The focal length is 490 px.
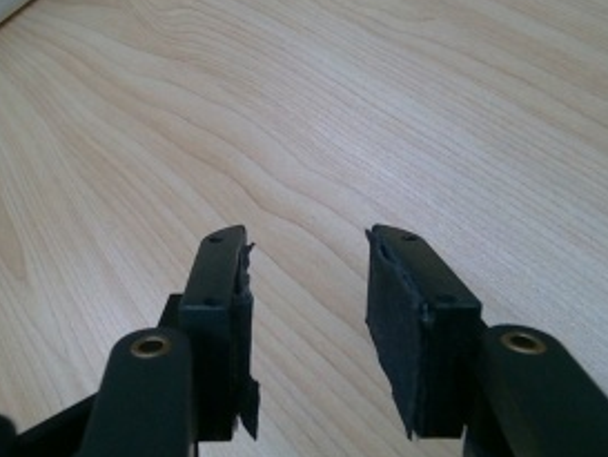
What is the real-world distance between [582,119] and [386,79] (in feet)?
0.275

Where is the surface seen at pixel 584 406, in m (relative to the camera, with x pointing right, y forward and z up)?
(0.033, 0.059, -0.021)

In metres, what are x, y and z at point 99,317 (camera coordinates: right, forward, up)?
(-0.091, 0.207, -0.039)

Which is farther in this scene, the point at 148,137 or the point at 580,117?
the point at 148,137

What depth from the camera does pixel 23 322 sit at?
21.4 cm

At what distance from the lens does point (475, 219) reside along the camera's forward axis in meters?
0.194

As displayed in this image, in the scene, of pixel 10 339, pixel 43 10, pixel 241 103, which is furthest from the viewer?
pixel 43 10

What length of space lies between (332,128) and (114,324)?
0.433ft

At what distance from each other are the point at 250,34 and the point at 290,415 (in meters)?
0.202

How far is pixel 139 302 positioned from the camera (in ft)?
0.678

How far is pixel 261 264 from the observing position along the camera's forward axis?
203 millimetres

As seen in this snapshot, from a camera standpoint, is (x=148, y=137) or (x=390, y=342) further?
(x=148, y=137)

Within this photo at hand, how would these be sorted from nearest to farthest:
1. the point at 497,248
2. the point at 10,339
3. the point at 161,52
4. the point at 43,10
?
the point at 497,248 < the point at 10,339 < the point at 161,52 < the point at 43,10

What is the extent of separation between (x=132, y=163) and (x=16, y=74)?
132mm

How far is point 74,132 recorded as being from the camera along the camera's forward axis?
10.40 inches

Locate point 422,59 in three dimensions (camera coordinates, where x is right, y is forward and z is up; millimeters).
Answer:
(56, 235, 81)

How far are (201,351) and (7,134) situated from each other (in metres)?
0.269

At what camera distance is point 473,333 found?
0.243ft

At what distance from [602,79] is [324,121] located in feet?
0.385

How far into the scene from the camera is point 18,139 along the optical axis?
0.892ft

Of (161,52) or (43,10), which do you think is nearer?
(161,52)

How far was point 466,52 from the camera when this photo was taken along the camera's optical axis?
0.232m

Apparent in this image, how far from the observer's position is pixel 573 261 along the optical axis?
0.589ft
